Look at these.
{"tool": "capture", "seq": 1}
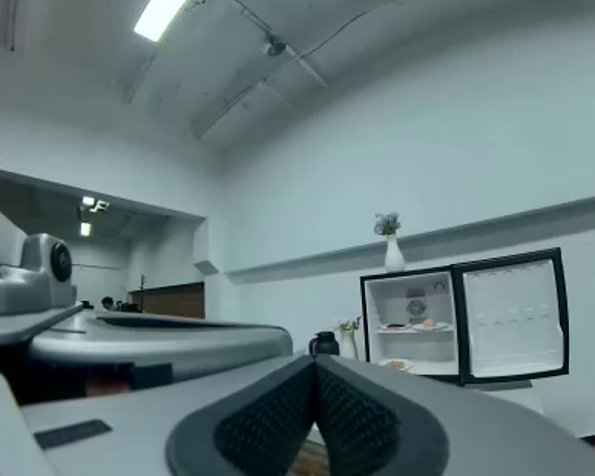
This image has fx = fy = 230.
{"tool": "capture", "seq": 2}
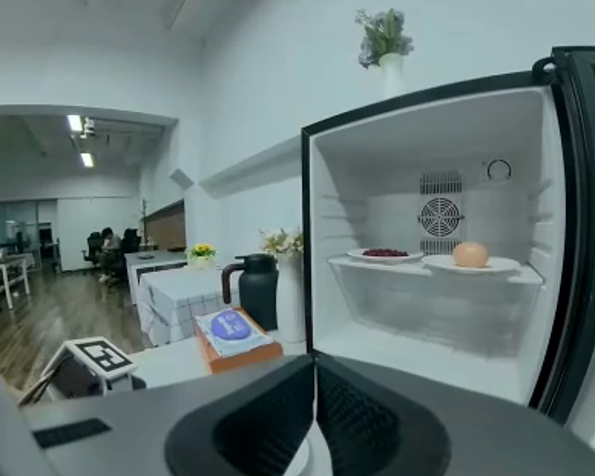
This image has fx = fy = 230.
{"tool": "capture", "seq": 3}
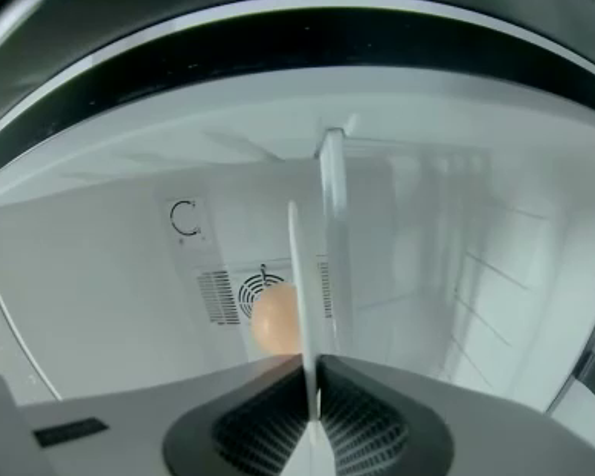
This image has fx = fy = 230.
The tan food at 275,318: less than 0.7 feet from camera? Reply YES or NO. YES
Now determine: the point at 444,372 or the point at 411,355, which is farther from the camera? That's the point at 411,355.
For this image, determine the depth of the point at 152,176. Somewhere near 0.9 feet.
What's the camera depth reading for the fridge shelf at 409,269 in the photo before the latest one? Around 1.1 feet.
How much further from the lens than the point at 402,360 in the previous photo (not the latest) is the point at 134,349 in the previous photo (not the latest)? 4.6 feet behind.
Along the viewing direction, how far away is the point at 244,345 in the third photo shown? 1.1 feet.
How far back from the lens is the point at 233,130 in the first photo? 9.0 feet, roughly.
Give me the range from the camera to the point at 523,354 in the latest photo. 0.5 feet.
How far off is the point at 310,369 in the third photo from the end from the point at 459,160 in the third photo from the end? About 5.0 feet apart.
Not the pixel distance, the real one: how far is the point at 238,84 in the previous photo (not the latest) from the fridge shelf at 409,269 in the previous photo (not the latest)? Best guess: 5.9 feet.
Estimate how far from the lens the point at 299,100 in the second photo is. 3.5 feet.
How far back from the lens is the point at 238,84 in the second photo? Close to 5.0 feet.
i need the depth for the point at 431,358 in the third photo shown 1.0 feet, roughly.
